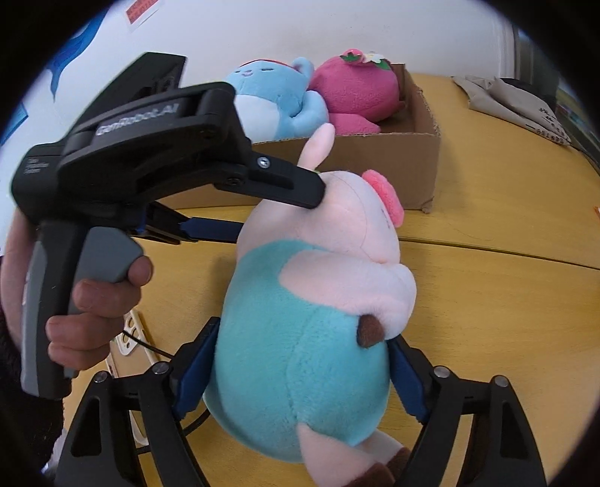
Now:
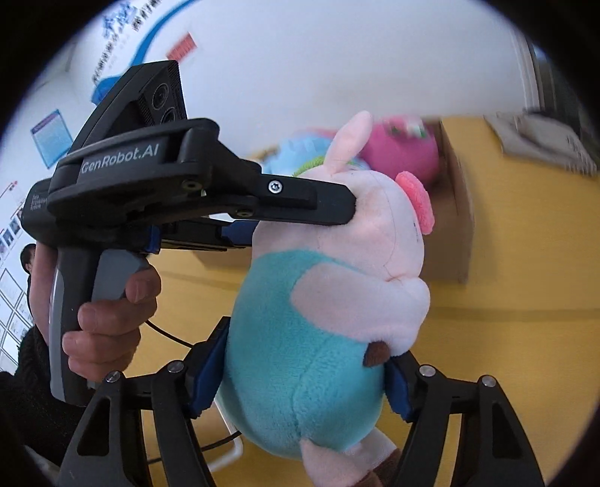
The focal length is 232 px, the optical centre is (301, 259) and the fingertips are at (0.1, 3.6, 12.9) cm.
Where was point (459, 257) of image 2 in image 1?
[423, 181]
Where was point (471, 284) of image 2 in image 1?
[436, 216]
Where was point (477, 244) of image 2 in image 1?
[441, 176]
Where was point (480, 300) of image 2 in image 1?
[447, 233]
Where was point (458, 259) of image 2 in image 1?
[423, 182]
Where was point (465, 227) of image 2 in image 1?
[432, 145]
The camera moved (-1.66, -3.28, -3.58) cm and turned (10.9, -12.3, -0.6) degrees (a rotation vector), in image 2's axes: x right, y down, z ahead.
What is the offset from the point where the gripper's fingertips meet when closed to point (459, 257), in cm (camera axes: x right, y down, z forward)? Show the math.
Match in image 1: (423, 181)
Lens distortion: too large to triangulate
Estimated depth ≈ 19.0 cm
Right of the camera ≈ 15.6 cm
Down from the camera ≈ -0.2 cm
Offset = (right, down, depth) - fingertips = (15.6, -0.2, 19.0) - (0.1, 3.6, 12.9) = (15.5, -3.8, 6.1) cm
Between the fingers? no
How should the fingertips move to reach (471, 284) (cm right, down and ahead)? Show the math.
Match in image 1: (436, 216)
Lens distortion: too large to triangulate
Estimated depth ≈ 19.8 cm
Right of the camera ≈ 18.2 cm
Down from the camera ≈ 2.7 cm
Offset = (right, down, depth) - fingertips = (18.2, 2.7, 19.8) - (0.1, 3.6, 12.9) = (18.1, -0.9, 6.9) cm
Between the fingers? no
